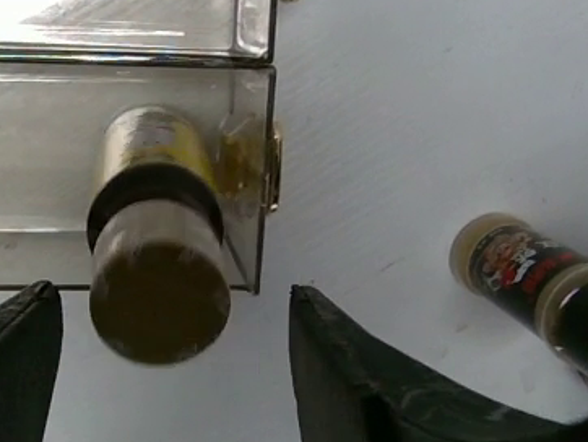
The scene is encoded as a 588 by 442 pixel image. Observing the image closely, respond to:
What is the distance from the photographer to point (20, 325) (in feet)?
0.357

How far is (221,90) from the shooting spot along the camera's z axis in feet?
0.874

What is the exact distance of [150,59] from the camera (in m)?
0.255

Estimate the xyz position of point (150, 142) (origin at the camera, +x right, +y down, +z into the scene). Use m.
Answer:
(-0.044, -0.024, 0.190)

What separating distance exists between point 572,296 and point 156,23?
0.185 metres

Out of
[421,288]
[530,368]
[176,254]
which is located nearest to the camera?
[176,254]

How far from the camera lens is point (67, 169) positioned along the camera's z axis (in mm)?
259

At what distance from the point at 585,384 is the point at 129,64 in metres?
0.284

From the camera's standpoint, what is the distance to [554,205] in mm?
322

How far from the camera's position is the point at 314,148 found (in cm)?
28.4

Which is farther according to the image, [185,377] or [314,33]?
[185,377]

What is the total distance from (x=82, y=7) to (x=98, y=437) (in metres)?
0.198

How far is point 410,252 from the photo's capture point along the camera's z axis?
0.310 metres

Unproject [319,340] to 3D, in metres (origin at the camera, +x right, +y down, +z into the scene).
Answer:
(0.004, 0.020, 0.109)

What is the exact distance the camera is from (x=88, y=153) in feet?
0.851

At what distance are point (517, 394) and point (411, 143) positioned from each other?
0.490ft

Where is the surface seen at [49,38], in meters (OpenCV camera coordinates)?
(-0.097, -0.073, 0.243)

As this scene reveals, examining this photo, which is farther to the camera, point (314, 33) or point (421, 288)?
point (421, 288)

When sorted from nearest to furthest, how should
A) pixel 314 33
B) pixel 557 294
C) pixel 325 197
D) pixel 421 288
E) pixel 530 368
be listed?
1. pixel 557 294
2. pixel 314 33
3. pixel 325 197
4. pixel 421 288
5. pixel 530 368

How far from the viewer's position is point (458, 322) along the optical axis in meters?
0.328

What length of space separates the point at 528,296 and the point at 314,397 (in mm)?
169

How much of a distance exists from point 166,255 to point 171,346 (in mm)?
19

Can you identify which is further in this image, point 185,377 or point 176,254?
point 185,377
